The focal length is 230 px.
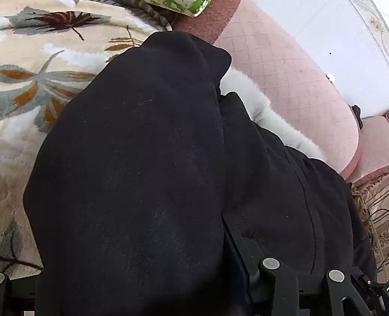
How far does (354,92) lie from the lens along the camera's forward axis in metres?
0.803

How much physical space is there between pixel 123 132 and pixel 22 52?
0.772 ft

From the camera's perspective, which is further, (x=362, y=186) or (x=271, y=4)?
(x=362, y=186)

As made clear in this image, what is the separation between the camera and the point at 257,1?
0.621 meters

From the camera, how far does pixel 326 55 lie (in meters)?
0.720

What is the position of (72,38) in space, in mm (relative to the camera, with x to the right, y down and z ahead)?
(-176, -181, 275)

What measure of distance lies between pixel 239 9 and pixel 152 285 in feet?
1.897

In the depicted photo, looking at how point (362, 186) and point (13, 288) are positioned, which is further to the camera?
point (362, 186)

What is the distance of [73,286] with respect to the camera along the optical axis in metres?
0.062

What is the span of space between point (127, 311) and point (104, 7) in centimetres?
46.5

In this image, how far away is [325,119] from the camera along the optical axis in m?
0.608

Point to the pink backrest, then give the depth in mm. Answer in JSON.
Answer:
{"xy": [288, 75], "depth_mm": 531}

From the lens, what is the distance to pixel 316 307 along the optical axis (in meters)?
0.066

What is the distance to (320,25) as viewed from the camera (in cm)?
64.2

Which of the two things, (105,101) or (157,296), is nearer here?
(157,296)

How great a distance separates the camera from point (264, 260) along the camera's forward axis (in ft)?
0.264

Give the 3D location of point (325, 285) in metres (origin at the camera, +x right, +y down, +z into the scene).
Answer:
(0.052, 0.048, 0.068)

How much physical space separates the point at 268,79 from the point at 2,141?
0.540 m
